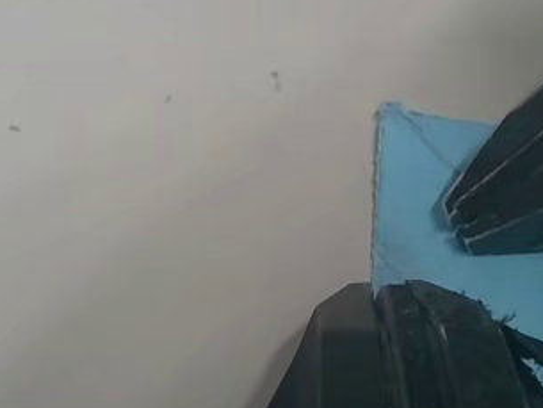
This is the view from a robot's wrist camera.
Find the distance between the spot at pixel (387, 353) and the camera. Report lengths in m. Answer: 0.068 m
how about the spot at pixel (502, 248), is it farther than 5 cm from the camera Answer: Yes
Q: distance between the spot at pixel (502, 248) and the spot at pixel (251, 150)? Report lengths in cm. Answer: 4.2 cm
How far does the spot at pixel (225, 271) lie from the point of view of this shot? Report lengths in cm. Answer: 10.0 cm
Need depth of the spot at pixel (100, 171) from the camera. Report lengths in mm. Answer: 108 mm
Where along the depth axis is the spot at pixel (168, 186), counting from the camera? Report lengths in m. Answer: 0.107 m
